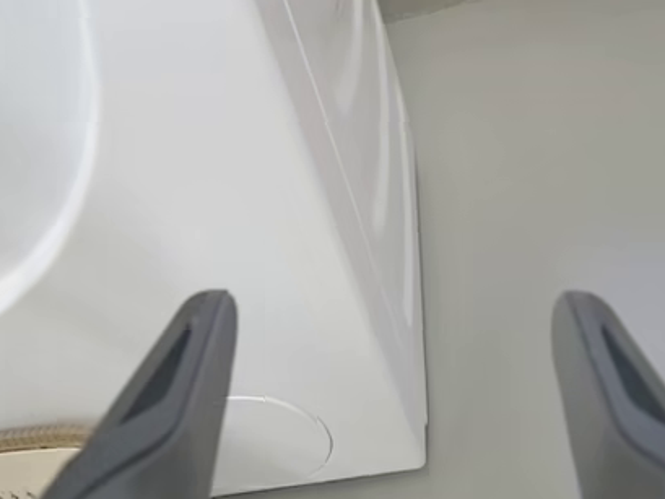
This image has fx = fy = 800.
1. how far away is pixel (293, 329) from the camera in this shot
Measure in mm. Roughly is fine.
452 millimeters
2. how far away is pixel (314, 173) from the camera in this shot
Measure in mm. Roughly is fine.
380 millimeters
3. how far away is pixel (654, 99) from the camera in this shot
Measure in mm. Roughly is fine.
805 millimeters
